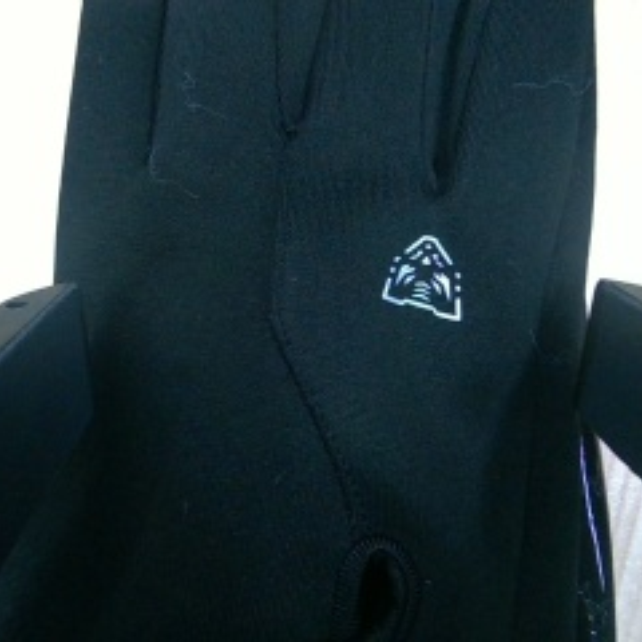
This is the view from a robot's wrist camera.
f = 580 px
Taking the black glove at (319,333) as the fixed target, in which direction, right or left, must the small white triangular logo at (423,279) travel within the frame?

left

For grasp planning: is the width of the small white triangular logo at (423,279) less than 2.4 cm? (Y/N)

Y

